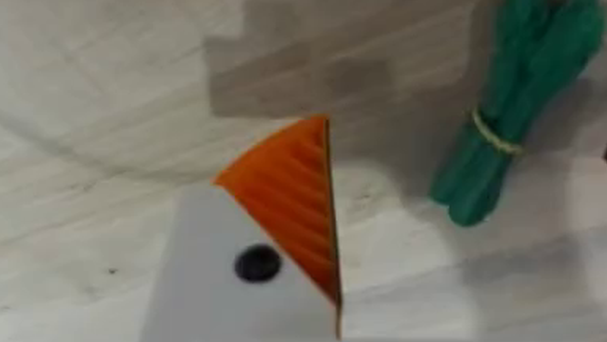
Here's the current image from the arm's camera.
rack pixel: Not visible
3D dist the dark-green vegetable at (519, 92) to the point at (440, 78): 3cm
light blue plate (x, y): Not found
the point at (237, 16) z distance from camera: 21cm
